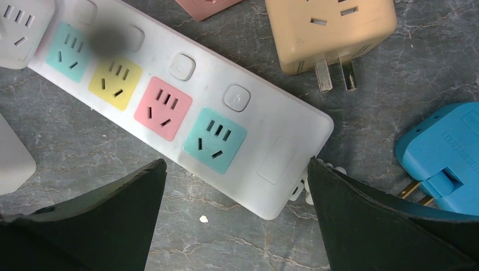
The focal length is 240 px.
To swap the tan cube adapter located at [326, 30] and the white power strip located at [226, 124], which way should someone at the camera slide the white power strip, right or left?

right

If the white power strip and the blue plastic plug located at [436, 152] swapped places, on which side of the white power strip would the blue plastic plug then be in the image, right or left?

left

If this photo were turned upside down, would the tan cube adapter show up to the right or left of the blue plastic plug?

right

